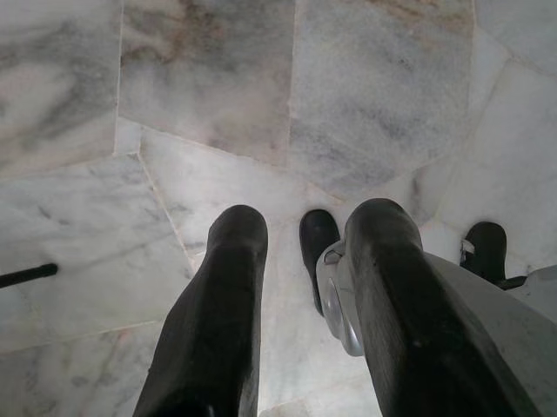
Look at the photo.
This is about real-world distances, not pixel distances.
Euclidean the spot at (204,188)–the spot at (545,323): 21 inches.
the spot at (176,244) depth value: 25 inches.
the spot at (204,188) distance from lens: 24 inches.
